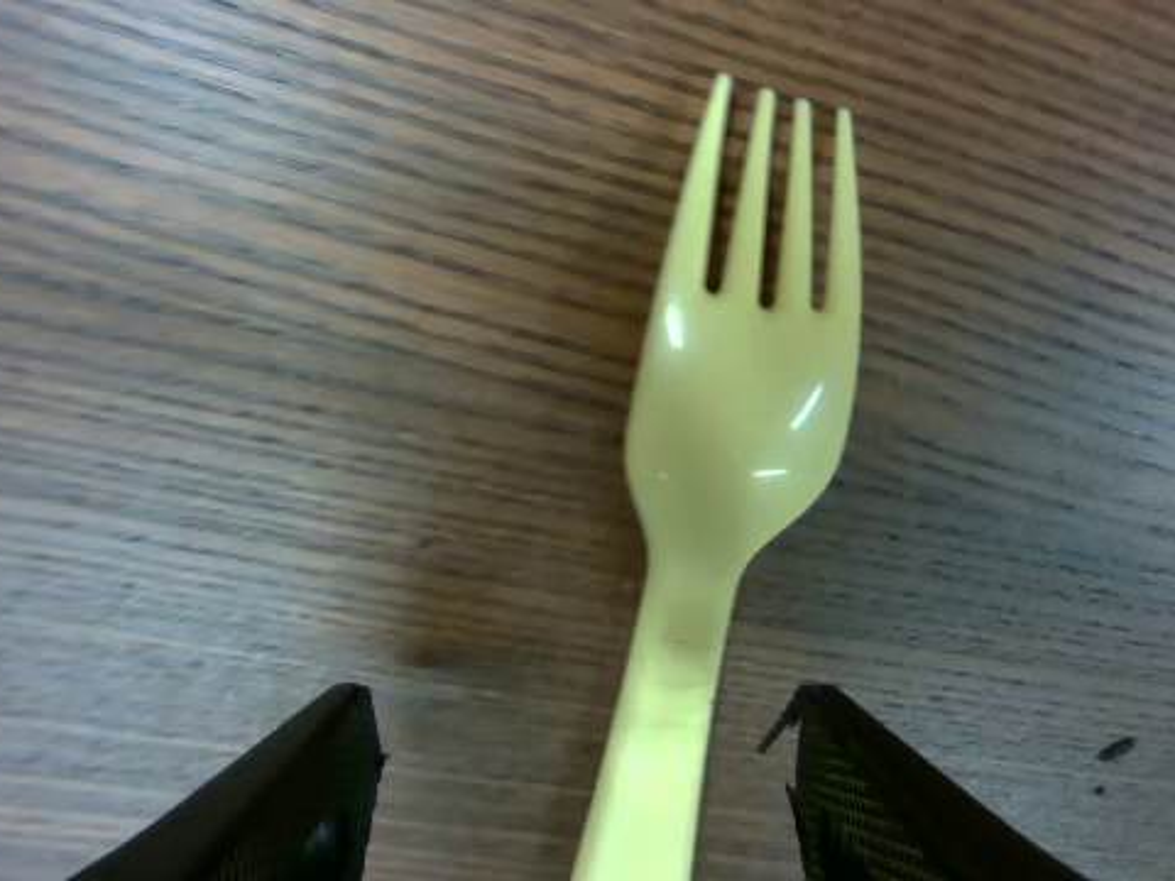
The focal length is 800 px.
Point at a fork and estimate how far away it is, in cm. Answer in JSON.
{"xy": [745, 387], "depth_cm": 9.1}
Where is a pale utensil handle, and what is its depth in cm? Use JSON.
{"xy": [642, 828], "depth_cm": 11.6}
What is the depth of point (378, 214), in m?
0.09
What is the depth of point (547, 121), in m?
0.09
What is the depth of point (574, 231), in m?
0.10
